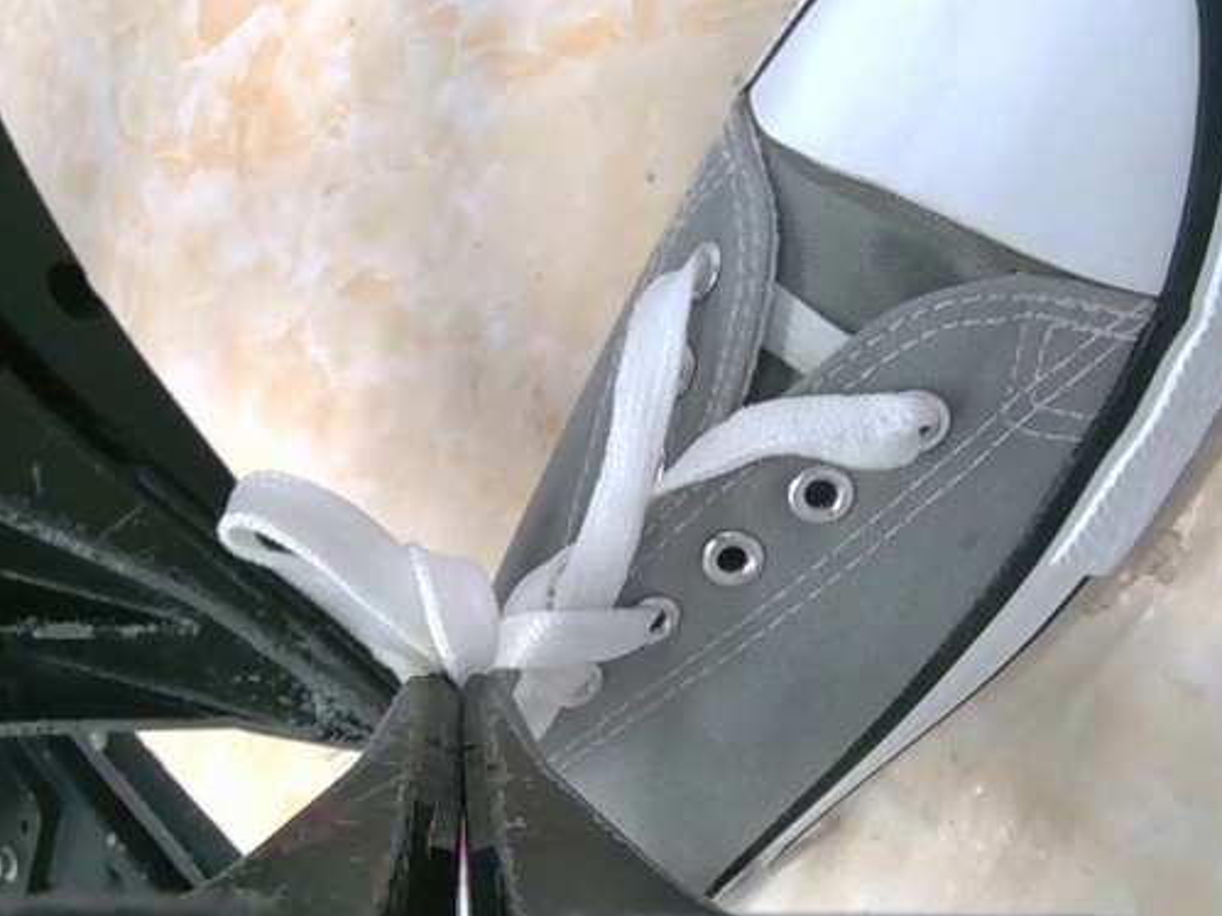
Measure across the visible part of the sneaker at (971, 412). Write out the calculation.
True span ≈ 8.6 cm
Endpoints: (661, 245), (1155, 511)
Span in pixels = √((1155 - 661)² + (511 - 245)²) = 561 px
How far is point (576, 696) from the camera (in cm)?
17.7
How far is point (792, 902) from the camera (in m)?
0.210
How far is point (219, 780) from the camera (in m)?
0.343
